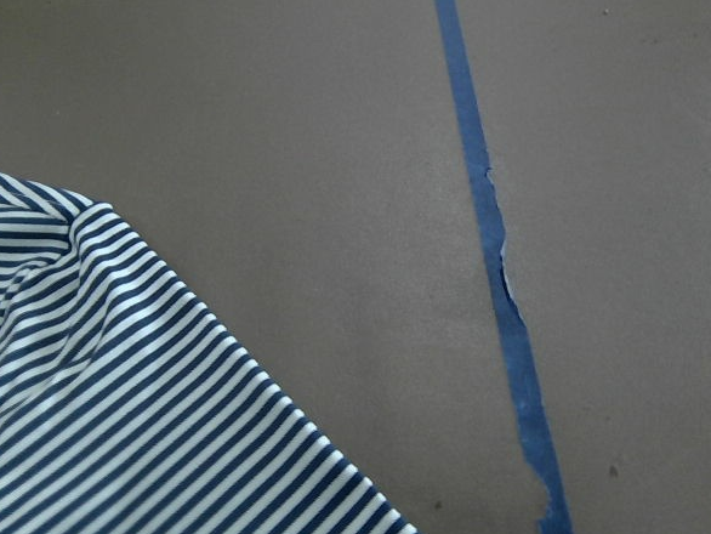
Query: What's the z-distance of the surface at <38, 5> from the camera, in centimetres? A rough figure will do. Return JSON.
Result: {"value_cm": 31}
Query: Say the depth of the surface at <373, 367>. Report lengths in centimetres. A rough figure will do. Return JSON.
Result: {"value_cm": 20}
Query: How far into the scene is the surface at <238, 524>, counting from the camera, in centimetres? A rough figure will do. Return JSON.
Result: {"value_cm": 17}
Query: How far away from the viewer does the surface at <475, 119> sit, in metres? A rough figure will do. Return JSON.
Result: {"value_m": 0.25}
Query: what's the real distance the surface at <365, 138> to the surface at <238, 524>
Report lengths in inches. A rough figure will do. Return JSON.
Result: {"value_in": 6}
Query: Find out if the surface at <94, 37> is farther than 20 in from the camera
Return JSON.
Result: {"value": false}
